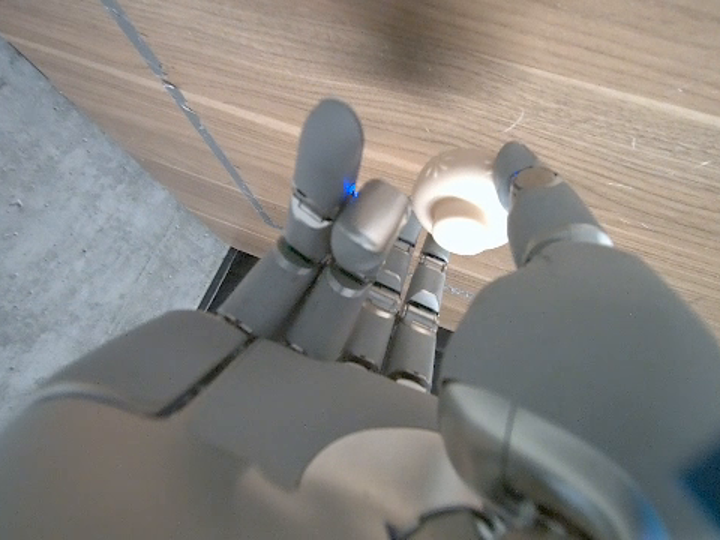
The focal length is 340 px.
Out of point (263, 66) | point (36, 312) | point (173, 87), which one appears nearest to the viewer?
point (263, 66)

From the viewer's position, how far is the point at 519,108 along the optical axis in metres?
0.203

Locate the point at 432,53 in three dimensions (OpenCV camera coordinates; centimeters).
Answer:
(4.3, -11.7, 19.7)

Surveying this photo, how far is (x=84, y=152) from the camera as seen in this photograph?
514mm

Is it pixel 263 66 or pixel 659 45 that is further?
pixel 263 66

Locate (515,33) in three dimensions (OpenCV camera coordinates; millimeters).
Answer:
(80, -111, 169)

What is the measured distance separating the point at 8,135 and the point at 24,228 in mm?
108

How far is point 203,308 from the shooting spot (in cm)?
84.8

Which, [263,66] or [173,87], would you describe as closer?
[263,66]

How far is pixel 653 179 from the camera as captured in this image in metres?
0.204

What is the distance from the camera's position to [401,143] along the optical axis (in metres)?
0.274

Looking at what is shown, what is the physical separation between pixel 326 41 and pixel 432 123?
86 mm

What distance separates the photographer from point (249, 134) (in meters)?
0.361

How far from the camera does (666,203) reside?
21.4 cm

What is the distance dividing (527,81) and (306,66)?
150 mm

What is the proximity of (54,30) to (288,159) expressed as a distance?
230mm

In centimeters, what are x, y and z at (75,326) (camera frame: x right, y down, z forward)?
(-46.0, 8.6, 58.1)

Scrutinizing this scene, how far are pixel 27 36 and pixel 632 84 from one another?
1.743 feet

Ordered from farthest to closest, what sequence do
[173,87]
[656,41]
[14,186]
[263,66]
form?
[14,186], [173,87], [263,66], [656,41]

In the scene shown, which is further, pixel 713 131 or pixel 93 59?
pixel 93 59

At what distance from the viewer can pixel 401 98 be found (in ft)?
0.772

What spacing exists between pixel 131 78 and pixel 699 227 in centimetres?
51.1

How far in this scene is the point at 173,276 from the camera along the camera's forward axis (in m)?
0.746
